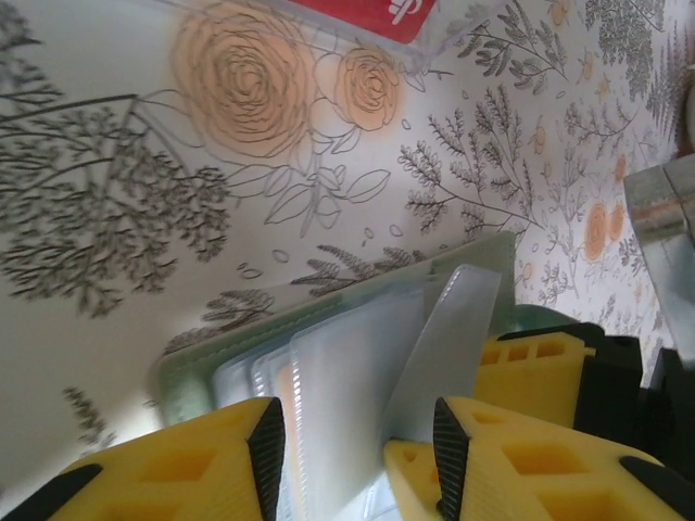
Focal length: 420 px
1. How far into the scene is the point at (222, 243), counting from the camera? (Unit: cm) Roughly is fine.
about 11 cm
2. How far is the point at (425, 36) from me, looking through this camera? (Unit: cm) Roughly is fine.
about 15 cm
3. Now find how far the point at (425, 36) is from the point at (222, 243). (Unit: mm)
about 102 mm
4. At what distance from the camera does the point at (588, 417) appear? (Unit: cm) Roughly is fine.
about 14 cm
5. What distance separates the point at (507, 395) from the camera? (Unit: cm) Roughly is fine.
about 15 cm
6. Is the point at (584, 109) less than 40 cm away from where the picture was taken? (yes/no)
yes
